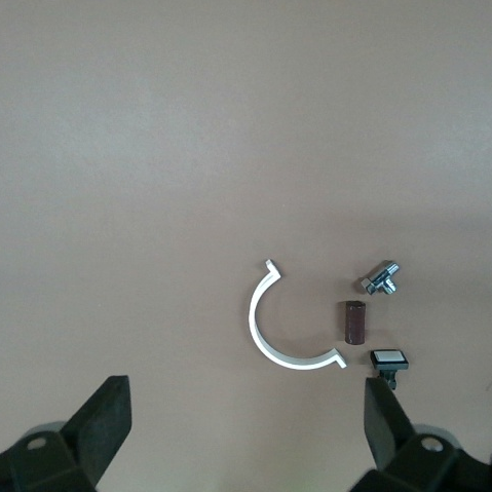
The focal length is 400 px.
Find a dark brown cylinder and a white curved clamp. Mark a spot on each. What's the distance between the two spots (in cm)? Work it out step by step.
Dark brown cylinder: at (354, 319), depth ≈ 58.5 cm
White curved clamp: at (300, 364), depth ≈ 60.5 cm
Gap across the image ≈ 10.6 cm
Depth gap = 60.5 - 58.5 = 2.0 cm
Total distance = √(gap across the image² + depth gap²) = √(10.6² + 2.0²) = 10.8 cm
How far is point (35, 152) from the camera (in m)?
0.56
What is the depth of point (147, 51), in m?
0.54
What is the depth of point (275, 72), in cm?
54.5
